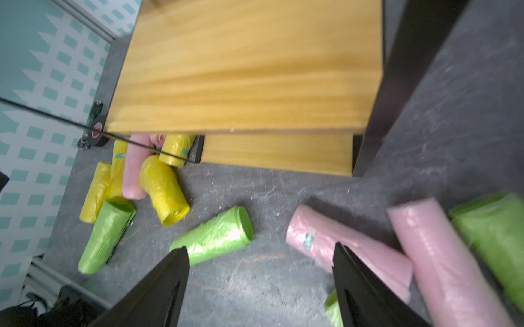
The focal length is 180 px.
(1) With the pink roll at (463,303) as the reference, is the yellow roll at (159,183) to its left or right in the image?
Solution: Left.
(2) Which direction, right or left, gets the pink roll at (463,303) over to the green roll at (222,235)?
Solution: Left.
(3) The yellow roll at (159,183) stays where it is. Does the green roll at (222,235) need to move up or down in the image to get there?
Solution: Up.
(4) Hey, in this wrist-cam shot, is the yellow roll at (159,183) down or up from the pink roll at (463,303)?
Solution: Up.
(5) To reach where the pink roll at (463,303) sits, must the yellow roll at (159,183) move closer to the camera or farther from the camera?
Solution: Closer.
